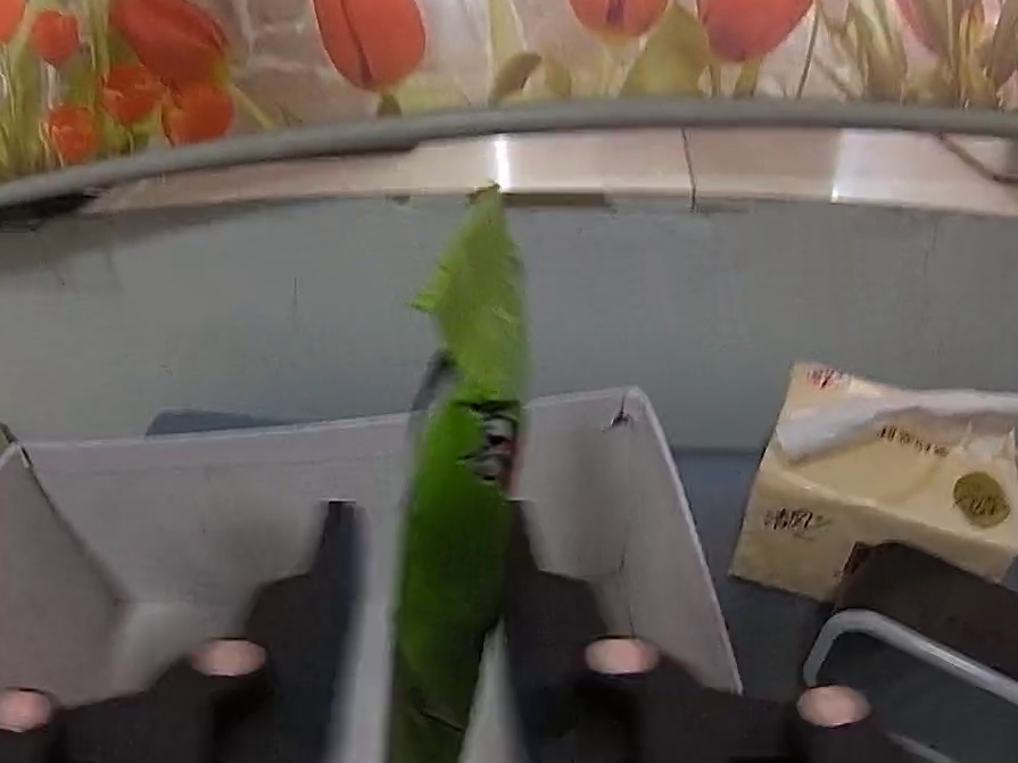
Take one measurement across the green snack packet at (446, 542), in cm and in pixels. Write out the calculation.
Real size ≈ 1.3 cm
Edge pixels: (404, 538), (506, 548)
Size in the image = sqrt((506 - 404)^2 + (548 - 538)^2) = 102 px
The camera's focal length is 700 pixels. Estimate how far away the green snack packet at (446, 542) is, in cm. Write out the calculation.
Distance = focal length * real size / size in the image = 700 * 1.3 / 102 = 8.9 cm
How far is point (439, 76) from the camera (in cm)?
38.0
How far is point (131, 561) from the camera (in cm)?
33.1
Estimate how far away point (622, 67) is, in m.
0.356
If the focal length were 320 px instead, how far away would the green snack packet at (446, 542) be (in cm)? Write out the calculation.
Distance = focal length * real size / size in the image = 320 * 1.3 / 102 = 4.1 cm
